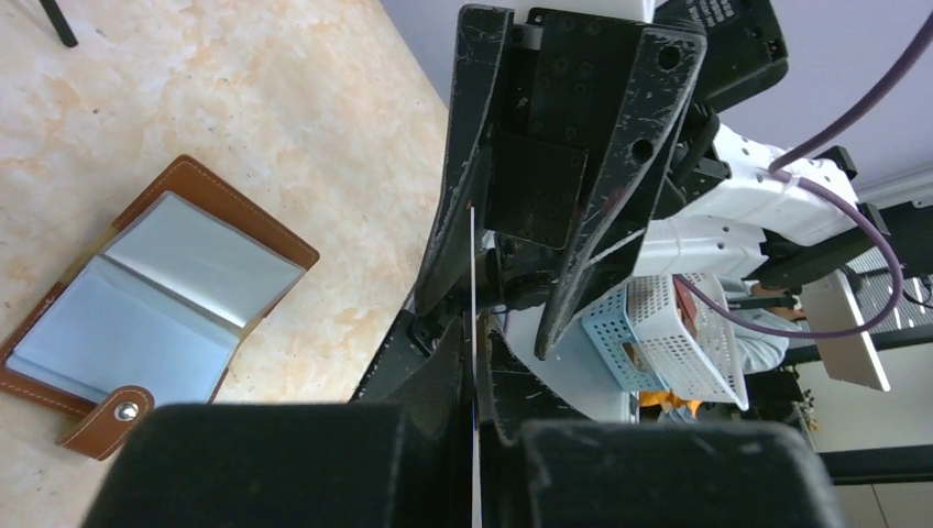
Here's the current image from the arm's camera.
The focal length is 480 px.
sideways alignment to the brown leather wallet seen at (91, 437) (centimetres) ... left 18.6
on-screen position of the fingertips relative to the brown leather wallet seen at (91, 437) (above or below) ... above
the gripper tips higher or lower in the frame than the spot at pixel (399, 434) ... higher
